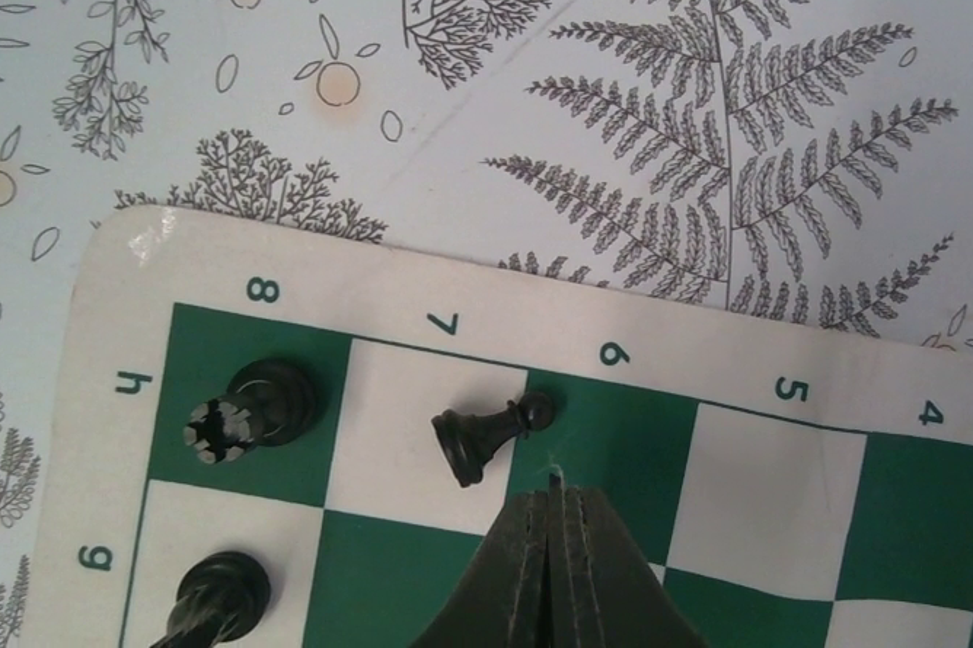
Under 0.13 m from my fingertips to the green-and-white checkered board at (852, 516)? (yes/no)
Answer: yes
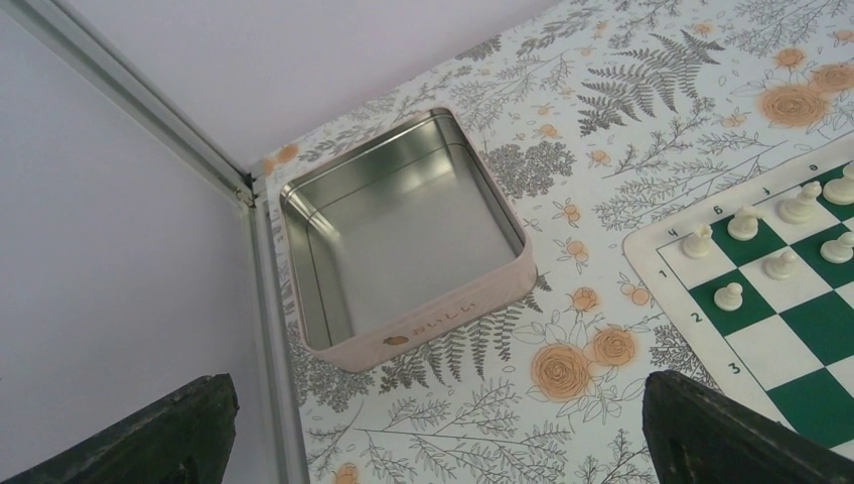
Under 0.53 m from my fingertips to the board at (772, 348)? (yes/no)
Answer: yes
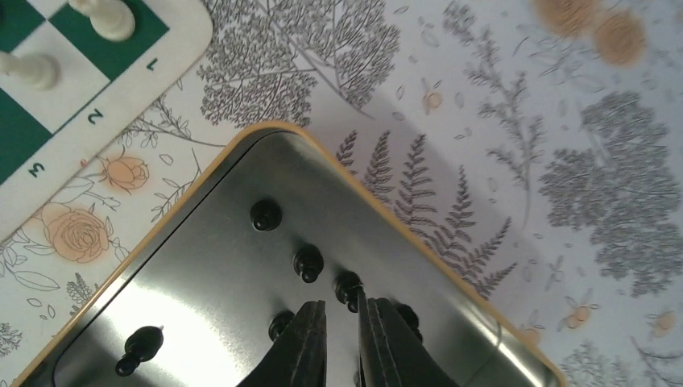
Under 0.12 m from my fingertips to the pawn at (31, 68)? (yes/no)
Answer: no
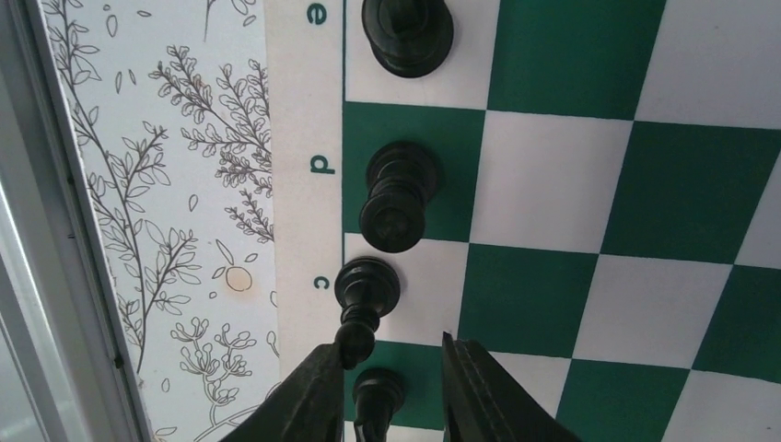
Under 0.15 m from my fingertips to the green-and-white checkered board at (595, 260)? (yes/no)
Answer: yes
